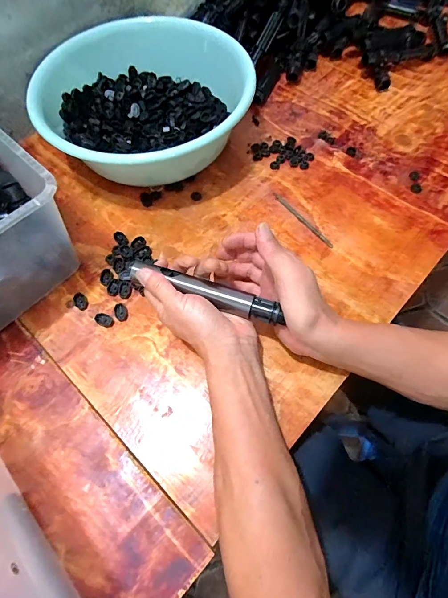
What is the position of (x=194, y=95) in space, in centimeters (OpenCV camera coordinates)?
(-4.9, -33.8, 55.7)

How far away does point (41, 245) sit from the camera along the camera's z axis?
0.371 metres

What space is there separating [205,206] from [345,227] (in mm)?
198

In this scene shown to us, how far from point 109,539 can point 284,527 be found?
0.556 ft

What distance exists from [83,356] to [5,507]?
0.509 feet

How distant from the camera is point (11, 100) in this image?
0.502 meters

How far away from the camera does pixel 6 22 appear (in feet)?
1.461

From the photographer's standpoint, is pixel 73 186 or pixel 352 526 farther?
pixel 73 186

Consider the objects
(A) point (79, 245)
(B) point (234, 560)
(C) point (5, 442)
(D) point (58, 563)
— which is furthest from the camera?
(A) point (79, 245)

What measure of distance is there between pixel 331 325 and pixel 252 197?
0.247 m

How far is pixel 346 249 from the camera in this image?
17.41 inches

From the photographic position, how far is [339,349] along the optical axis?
0.323 m

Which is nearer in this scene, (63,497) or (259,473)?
(259,473)

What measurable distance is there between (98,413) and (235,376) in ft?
0.544

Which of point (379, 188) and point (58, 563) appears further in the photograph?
point (379, 188)

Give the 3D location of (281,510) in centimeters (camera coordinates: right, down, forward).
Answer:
(4.8, 17.7, 28.0)

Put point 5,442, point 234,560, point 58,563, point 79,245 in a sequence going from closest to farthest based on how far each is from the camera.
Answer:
point 234,560 < point 58,563 < point 5,442 < point 79,245

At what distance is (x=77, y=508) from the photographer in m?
0.328

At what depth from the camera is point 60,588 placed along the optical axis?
29.0cm

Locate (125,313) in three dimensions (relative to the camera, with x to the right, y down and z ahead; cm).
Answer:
(-12.1, 1.8, 41.4)

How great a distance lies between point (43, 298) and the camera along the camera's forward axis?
1.400ft

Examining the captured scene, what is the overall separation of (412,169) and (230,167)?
273 mm

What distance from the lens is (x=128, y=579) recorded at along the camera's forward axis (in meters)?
0.305
